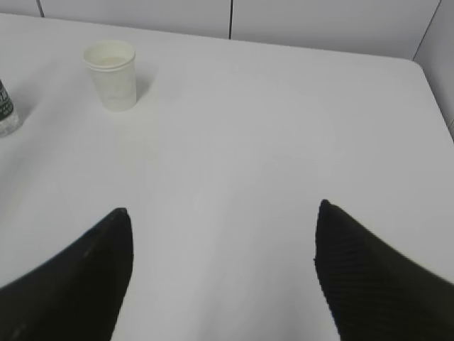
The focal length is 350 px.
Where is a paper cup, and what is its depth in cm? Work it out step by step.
Pixel: (111, 75)
Edge pixels: (108, 40), (111, 110)
Span in pixels = √((111 − 108)² + (110 − 40)²) = 70 px
Actual span ≈ 9.8 cm
Distance from the camera = focal length × actual span / span in pixels = 350 × 9.8 / 70 = 49.0 cm
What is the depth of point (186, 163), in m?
0.458
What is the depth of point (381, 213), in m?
0.422
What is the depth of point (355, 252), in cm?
9.1
